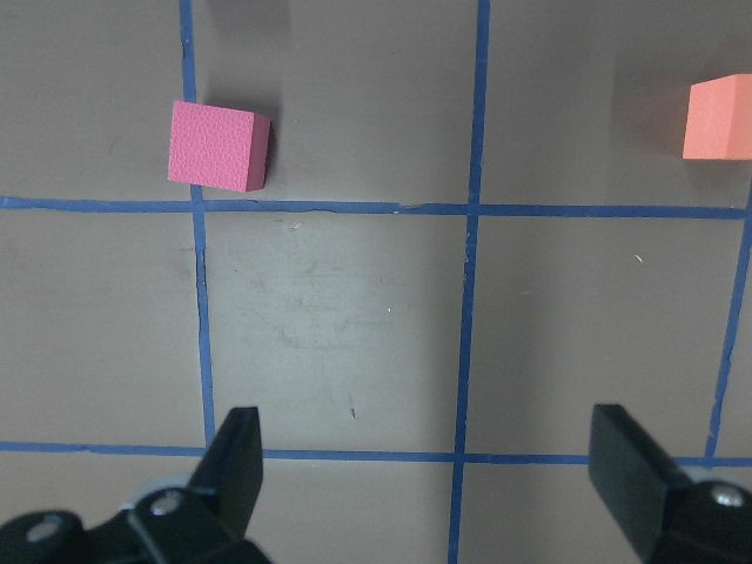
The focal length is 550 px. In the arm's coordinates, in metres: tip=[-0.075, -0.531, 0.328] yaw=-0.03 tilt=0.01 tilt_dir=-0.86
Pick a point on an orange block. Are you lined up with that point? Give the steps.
Orange block: pixel (719, 118)
Where the gripper would land: (405, 243)
Error right in the image ≈ 0.240 m
Error up in the image ≈ 0.101 m
Image right, in the arm's axes = (cos(yaw), sin(yaw)) = (cos(-0.03), sin(-0.03)) = (1.000, -0.030)
Image up, in the arm's axes = (-sin(yaw), cos(yaw)) = (0.030, 1.000)
Move = error right · image right + error up · image up = 0.240 · (1.000, -0.030) + 0.101 · (0.030, 1.000) = (0.243, 0.094) m
Target = tip + move = (-0.075, -0.531) + (0.243, 0.094) = (0.168, -0.437) m
Distance to move = √(0.243² + 0.094²) = 0.261 m
Lined up (within 0.02 m)? 0.261 ≥ 0.02, so no
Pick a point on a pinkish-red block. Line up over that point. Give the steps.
Pinkish-red block: pixel (217, 143)
Where the gripper would land: (405, 243)
Error right in the image ≈ -0.141 m
Error up in the image ≈ 0.087 m
Image right, in the arm's axes = (cos(yaw), sin(yaw)) = (cos(-0.03), sin(-0.03)) = (1.000, -0.030)
Image up, in the arm's axes = (-sin(yaw), cos(yaw)) = (0.030, 1.000)
Move = error right · image right + error up · image up = -0.141 · (1.000, -0.030) + 0.087 · (0.030, 1.000) = (-0.138, 0.091) m
Target = tip + move = (-0.075, -0.531) + (-0.138, 0.091) = (-0.213, -0.440) m
Distance to move = √((-0.138)² + 0.091²) = 0.165 m
Lined up before the move (within 0.02 m)? 0.165 ≥ 0.02, so no
